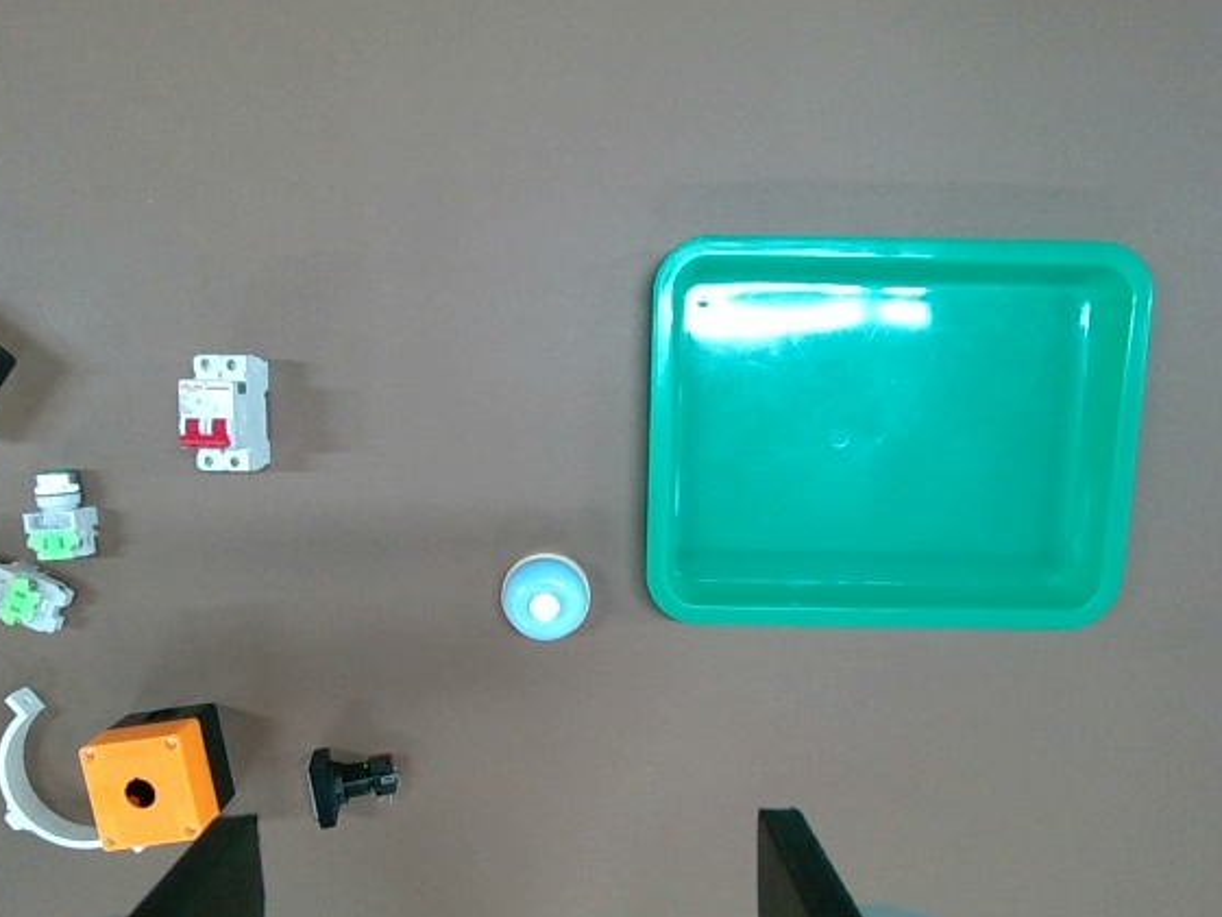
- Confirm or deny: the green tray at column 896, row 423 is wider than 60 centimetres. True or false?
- false
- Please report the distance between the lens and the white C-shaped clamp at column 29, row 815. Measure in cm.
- ~64 centimetres
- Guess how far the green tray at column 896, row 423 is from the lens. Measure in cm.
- ~60 centimetres
